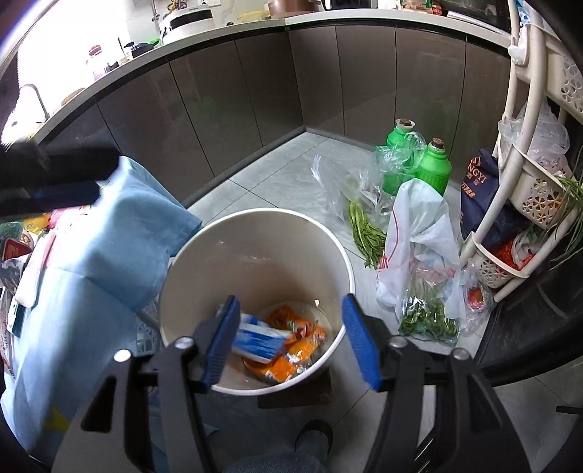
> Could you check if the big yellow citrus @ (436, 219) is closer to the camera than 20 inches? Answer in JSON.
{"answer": null}
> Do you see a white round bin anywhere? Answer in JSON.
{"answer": true}
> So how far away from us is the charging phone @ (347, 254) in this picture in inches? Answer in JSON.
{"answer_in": null}
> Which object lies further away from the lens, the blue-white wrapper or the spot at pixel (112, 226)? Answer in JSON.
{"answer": "blue-white wrapper"}
